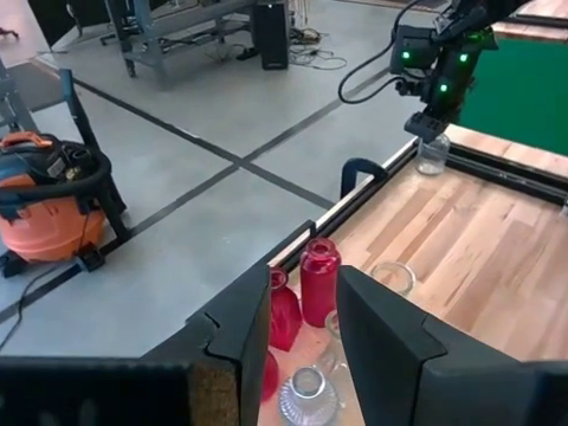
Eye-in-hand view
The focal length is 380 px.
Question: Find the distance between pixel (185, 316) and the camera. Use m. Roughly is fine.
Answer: approximately 1.63m

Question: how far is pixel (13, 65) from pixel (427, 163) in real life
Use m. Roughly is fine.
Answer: approximately 5.09m

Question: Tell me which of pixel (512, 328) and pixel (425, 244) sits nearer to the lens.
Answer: pixel (512, 328)

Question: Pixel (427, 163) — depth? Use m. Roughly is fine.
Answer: approximately 0.84m

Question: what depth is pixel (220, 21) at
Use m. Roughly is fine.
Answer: approximately 4.20m

